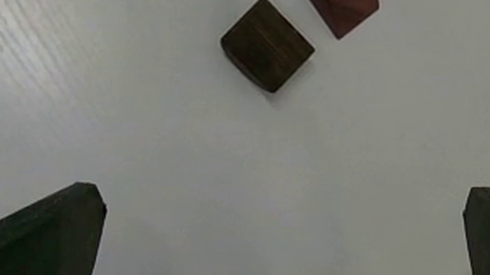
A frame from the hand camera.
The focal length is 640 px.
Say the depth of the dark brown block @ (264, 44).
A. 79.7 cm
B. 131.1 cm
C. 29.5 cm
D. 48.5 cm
C. 29.5 cm
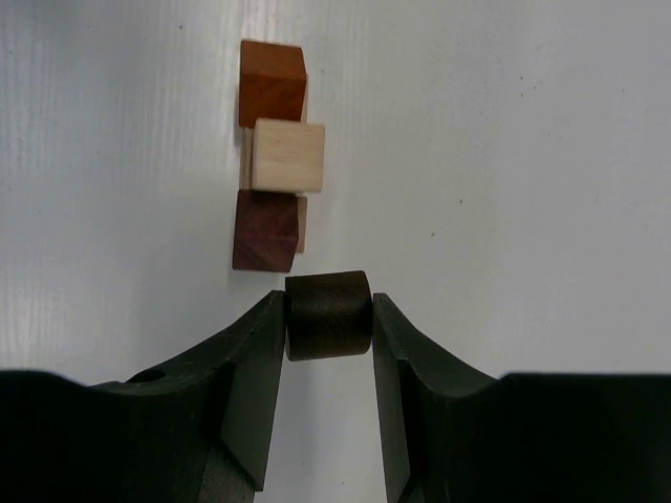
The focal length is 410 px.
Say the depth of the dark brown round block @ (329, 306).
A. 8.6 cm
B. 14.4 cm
B. 14.4 cm
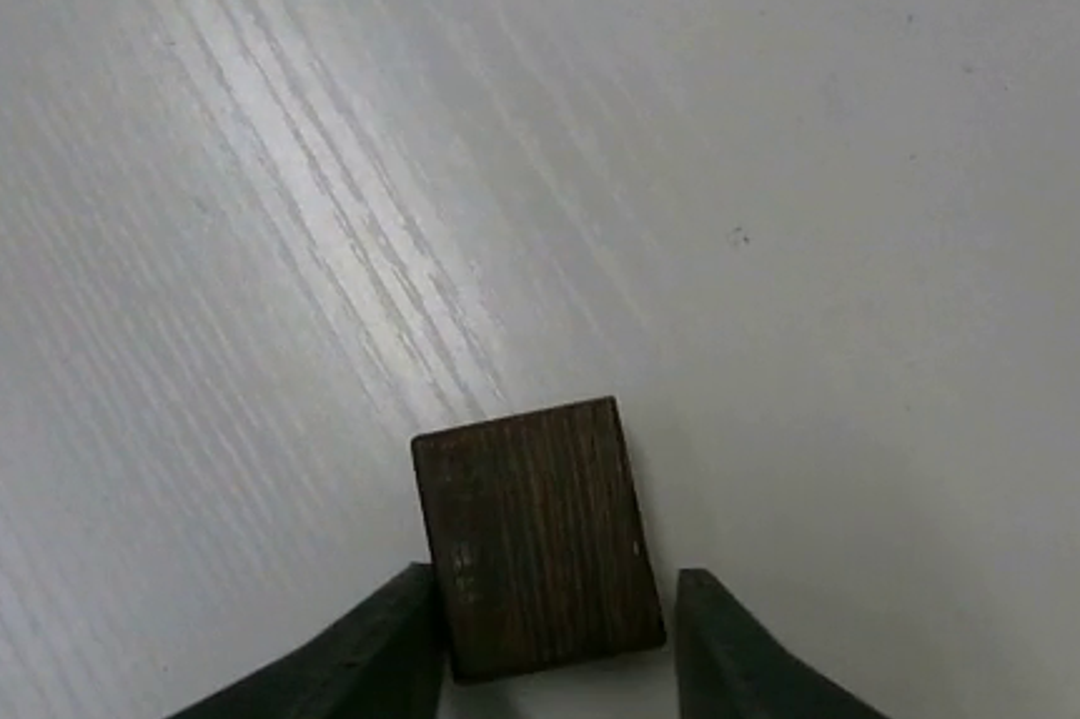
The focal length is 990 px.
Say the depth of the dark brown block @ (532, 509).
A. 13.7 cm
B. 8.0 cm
A. 13.7 cm
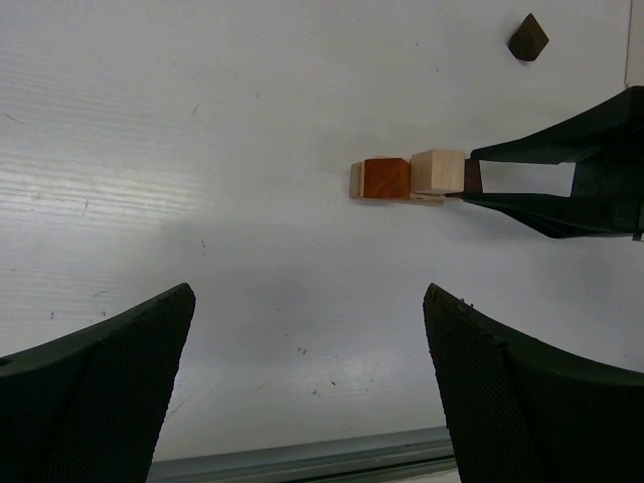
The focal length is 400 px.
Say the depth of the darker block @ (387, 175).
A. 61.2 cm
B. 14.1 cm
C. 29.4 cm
C. 29.4 cm
